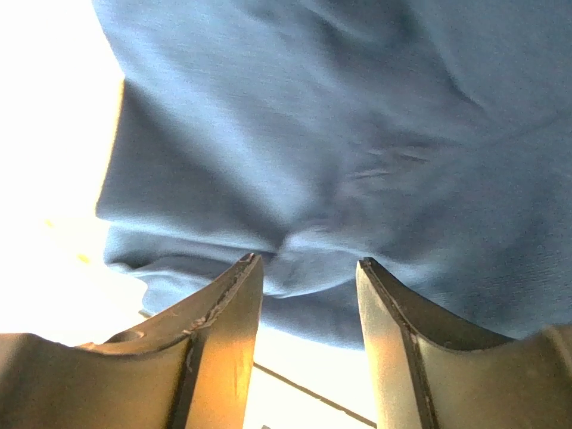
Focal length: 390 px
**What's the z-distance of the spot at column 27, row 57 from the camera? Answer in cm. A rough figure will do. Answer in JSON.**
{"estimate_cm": 23}

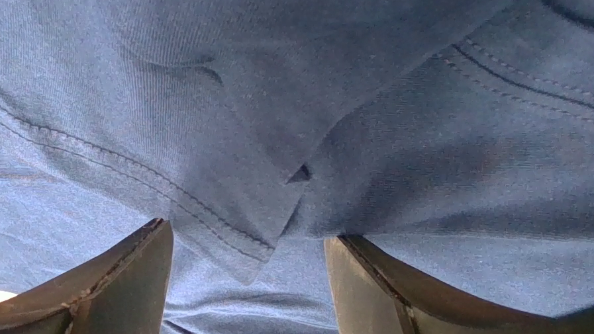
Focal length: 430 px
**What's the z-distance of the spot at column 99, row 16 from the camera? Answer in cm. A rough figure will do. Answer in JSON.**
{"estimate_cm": 11}

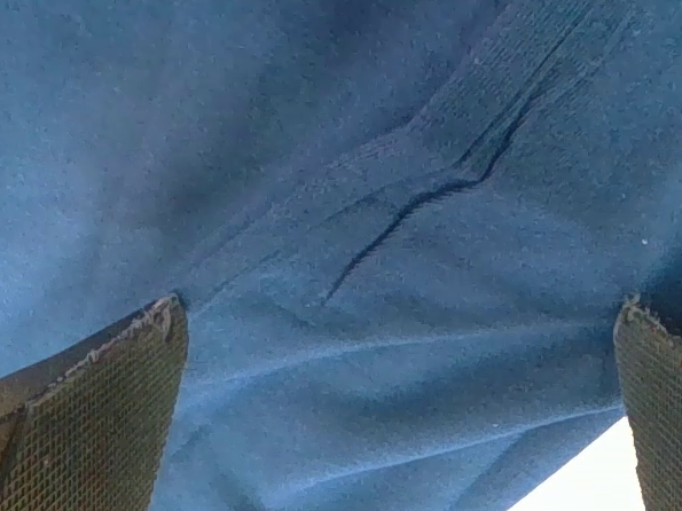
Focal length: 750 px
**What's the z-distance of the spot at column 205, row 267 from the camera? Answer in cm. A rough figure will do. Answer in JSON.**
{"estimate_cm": 16}

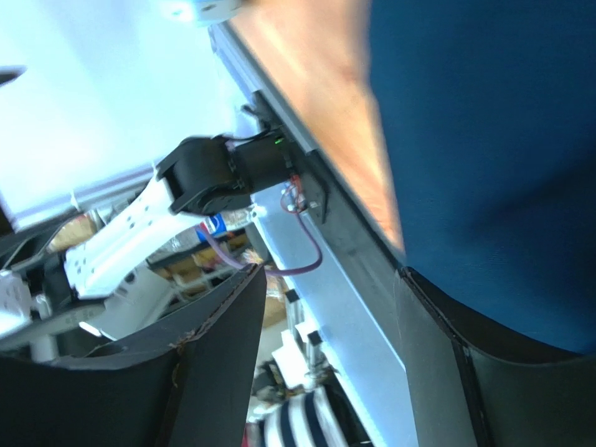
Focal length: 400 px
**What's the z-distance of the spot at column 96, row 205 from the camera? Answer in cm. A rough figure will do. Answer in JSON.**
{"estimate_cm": 82}

